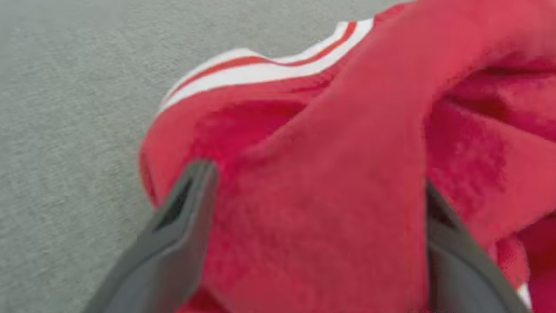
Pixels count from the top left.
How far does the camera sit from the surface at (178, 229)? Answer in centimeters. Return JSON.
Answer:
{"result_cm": 8.5}
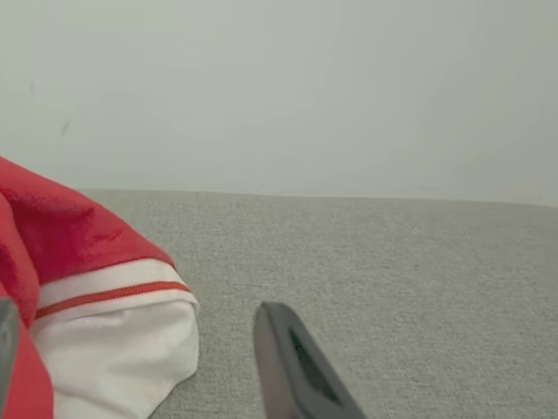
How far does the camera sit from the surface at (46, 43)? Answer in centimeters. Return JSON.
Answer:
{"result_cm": 53.9}
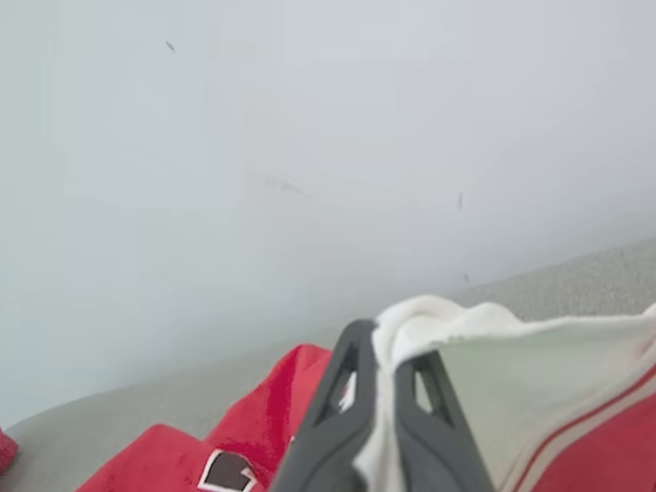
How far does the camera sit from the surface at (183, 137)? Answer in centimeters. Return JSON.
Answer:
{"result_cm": 54.6}
